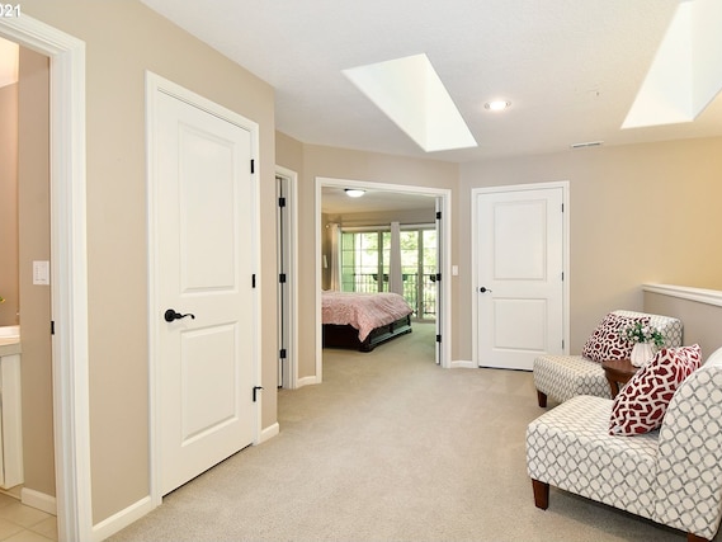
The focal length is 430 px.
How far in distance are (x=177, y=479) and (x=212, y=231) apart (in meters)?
1.32

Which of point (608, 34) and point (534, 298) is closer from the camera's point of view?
point (608, 34)

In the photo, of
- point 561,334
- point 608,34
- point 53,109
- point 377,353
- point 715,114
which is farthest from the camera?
point 377,353

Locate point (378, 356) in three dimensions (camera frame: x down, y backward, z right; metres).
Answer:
(1.10, -5.54, 0.23)

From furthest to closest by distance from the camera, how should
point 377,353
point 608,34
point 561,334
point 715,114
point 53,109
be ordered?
1. point 377,353
2. point 561,334
3. point 715,114
4. point 608,34
5. point 53,109

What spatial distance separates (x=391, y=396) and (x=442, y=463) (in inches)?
52.4

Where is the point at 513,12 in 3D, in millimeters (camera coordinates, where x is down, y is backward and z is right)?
(-1243, -2044, 733)

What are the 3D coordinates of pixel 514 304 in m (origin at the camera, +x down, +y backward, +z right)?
(0.37, -4.78, 1.73)

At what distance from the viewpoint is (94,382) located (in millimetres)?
1838

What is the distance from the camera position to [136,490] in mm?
2024

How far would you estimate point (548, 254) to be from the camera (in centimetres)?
462

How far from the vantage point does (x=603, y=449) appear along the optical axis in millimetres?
1837

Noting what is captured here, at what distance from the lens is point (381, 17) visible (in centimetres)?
209

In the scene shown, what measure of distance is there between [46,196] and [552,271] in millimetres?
4394

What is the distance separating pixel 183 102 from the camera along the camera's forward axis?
225 centimetres

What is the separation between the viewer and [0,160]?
2690mm

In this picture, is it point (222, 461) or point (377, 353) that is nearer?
point (222, 461)

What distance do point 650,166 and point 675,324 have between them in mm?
1882

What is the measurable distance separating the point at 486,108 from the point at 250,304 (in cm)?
230

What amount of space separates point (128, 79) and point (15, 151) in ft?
4.00

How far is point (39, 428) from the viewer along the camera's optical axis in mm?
2072

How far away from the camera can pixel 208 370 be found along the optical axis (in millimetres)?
2442

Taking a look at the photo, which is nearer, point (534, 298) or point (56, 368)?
point (56, 368)
